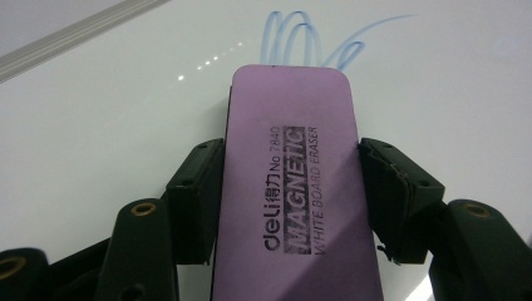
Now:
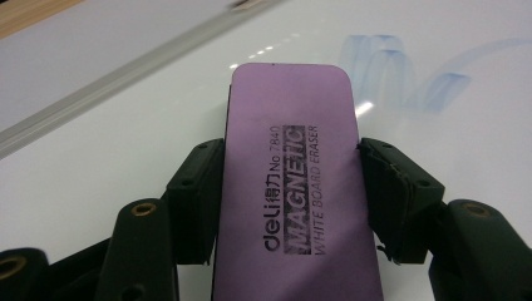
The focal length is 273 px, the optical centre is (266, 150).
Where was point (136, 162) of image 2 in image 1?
[59, 132]
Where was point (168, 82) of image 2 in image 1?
[93, 56]
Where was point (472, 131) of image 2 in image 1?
[372, 87]
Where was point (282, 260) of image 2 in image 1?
moved
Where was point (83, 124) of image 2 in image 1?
out of view
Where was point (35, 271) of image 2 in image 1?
on the gripper
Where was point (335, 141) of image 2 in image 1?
moved
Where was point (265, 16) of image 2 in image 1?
out of view
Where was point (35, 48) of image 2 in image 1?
out of view
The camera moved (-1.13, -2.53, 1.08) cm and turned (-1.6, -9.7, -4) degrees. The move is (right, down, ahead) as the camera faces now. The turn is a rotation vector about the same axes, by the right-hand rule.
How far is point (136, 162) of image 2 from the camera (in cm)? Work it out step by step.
In image 1: (59, 132)
Lens distortion: small
With the camera's turn undone = (59, 132) rotated by (1.6, 9.7, 4) degrees = (125, 115)
Parallax in y = 115 − 162 = -47 px
Pixels from centre = 115 − 150 = -35 px
Depth = (focal length × move down − pixels from centre × move ahead) / parallax = (273 × (-2.53) − (-35) × 1.08) / (-47) = (-690.69 − (-37.8)) / (-47) = -652.89 / (-47) = 13.9 cm
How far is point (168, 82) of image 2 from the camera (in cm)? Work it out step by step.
In image 1: (93, 56)
Lens distortion: small
With the camera's turn undone = (93, 56) rotated by (1.6, 9.7, 4) degrees = (157, 46)
Parallax in y = 46 − 82 = -36 px
Pixels from centre = 46 − 150 = -104 px
Depth = (focal length × move down − pixels from centre × move ahead) / parallax = (273 × (-2.53) − (-104) × 1.08) / (-36) = (-690.69 − (-112.32)) / (-36) = -578.37 / (-36) = 16.1 cm
